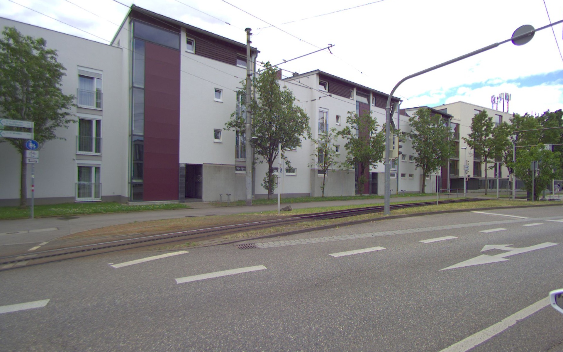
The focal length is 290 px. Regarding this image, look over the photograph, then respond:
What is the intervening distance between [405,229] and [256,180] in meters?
15.1

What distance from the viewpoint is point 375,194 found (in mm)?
26924

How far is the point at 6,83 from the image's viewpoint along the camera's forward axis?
12060 mm

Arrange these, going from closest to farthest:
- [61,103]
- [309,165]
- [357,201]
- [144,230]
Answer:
[144,230] → [61,103] → [357,201] → [309,165]

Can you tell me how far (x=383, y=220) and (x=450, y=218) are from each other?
3.01 m

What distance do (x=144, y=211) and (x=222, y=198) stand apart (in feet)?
21.1

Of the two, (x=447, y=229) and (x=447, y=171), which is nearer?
(x=447, y=229)

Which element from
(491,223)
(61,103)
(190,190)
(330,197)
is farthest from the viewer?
(330,197)

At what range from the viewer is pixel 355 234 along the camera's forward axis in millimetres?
8075

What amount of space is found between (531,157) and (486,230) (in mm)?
18361

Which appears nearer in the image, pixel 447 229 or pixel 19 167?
pixel 447 229

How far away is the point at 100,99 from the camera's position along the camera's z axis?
1796cm

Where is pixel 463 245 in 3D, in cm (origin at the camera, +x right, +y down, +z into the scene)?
(414, 150, 666)

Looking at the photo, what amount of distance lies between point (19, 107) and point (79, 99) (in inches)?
113

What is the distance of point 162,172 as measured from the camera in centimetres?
1792

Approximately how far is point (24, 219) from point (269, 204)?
11582 mm

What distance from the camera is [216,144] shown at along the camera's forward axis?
65.7ft

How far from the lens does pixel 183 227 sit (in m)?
8.91

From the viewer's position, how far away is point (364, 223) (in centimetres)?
964

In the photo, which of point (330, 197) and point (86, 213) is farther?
point (330, 197)

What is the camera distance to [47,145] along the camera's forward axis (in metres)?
16.4

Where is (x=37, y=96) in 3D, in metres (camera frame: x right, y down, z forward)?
(-11.49, -3.68, 13.47)

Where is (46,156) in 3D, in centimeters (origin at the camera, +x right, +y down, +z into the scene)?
(-1343, -116, 1635)
